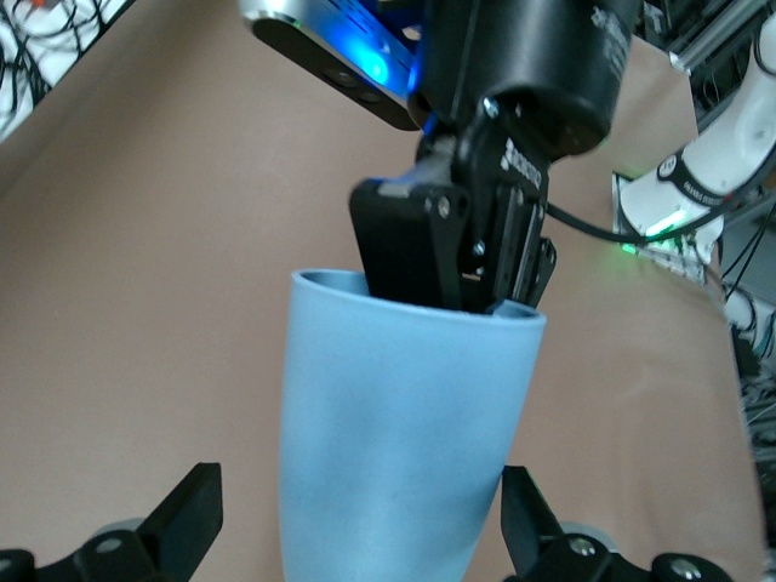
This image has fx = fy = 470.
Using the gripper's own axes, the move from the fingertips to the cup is 1.4 centimetres to the right, 3.7 centimetres up and 2.9 centimetres back.
